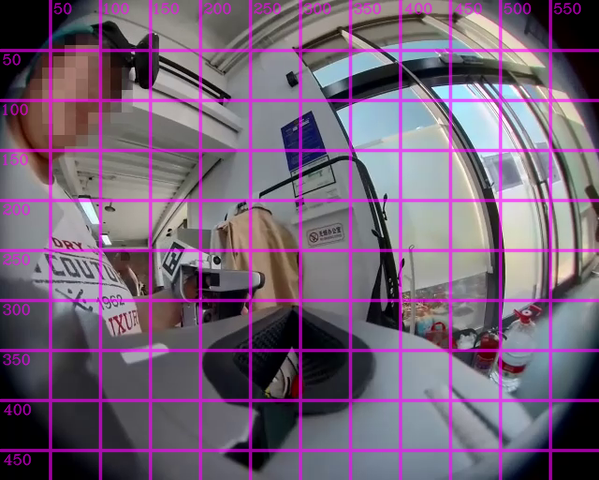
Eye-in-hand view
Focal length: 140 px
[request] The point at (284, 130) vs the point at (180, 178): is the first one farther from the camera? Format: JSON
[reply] {"estimate": false}
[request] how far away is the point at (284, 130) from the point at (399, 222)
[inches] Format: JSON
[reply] {"estimate_in": 47.9}
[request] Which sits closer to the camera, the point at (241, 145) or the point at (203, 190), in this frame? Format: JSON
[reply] {"estimate": "point at (241, 145)"}
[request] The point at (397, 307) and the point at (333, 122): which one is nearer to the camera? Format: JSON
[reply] {"estimate": "point at (397, 307)"}
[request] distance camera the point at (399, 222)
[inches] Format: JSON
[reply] {"estimate_in": 38.2}
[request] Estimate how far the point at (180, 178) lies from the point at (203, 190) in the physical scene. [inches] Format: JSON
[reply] {"estimate_in": 26.9}
